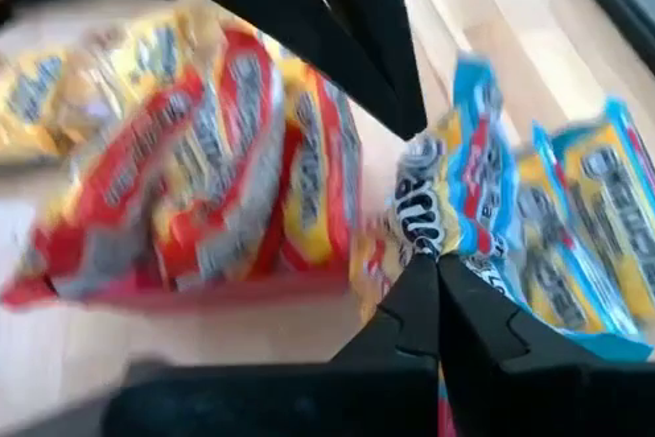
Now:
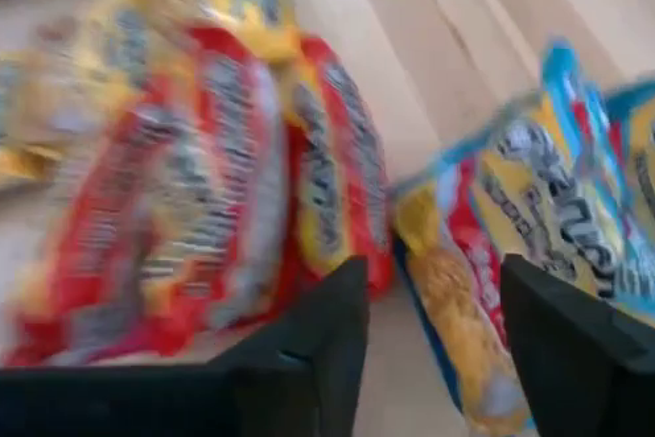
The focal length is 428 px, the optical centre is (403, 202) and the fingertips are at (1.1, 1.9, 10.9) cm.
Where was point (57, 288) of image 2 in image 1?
[85, 208]
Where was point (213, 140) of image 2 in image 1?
[230, 113]
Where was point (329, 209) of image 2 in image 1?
[312, 191]
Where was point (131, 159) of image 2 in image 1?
[155, 130]
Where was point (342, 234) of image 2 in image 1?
[320, 212]
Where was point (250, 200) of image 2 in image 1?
[251, 162]
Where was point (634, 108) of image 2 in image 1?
[568, 148]
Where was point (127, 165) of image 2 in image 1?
[151, 135]
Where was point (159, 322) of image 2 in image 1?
[166, 247]
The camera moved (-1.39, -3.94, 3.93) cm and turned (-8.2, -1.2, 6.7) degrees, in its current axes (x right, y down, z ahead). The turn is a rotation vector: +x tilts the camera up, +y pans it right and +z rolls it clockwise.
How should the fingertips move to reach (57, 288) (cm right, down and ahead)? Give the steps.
Same point in image 1: (85, 208)
Lens distortion: small
With the camera's turn undone = (85, 208) rotated by (8.2, 1.2, -6.7) degrees = (97, 183)
Disparity in y = 183 - 288 = -105 px
Pixels from centre = 183 - 202 = -19 px
Depth = (focal length * move down - pixels from centre * move ahead) / disparity = (428 * (-3.94) - (-19) * 3.93) / (-105) = (-1686.32 - (-74.67)) / (-105) = -1611.65 / (-105) = 15.3 cm
Right of the camera: about -12.5 cm
Down from the camera: about 3.2 cm
Offset = (right, down, depth) - fingertips = (-12.5, 3.2, 15.3) - (1.1, 1.9, 10.9) = (-13.6, 1.3, 4.4) cm
Is that point where the fingertips would close? no
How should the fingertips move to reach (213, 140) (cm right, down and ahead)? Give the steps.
Same point in image 1: (230, 113)
Lens distortion: small
With the camera's turn undone = (230, 113) rotated by (8.2, 1.2, -6.7) degrees = (221, 69)
Disparity in y = 69 - 140 = -71 px
Pixels from centre = 69 - 202 = -133 px
Depth = (focal length * move down - pixels from centre * move ahead) / disparity = (428 * (-3.94) - (-133) * 3.93) / (-71) = (-1686.32 - (-522.69)) / (-71) = -1163.63 / (-71) = 16.4 cm
Right of the camera = (x - centre x) * depth / focal length = (213 - 403) * 16.4 / 428 = -7.3 cm
Down from the camera = (y - centre y) * depth / focal length = (140 - 202) * 16.4 / 428 = -2.4 cm
Offset = (right, down, depth) - fingertips = (-7.3, -2.4, 16.4) - (1.1, 1.9, 10.9) = (-8.4, -4.3, 5.5) cm
Is that point where the fingertips would close? no
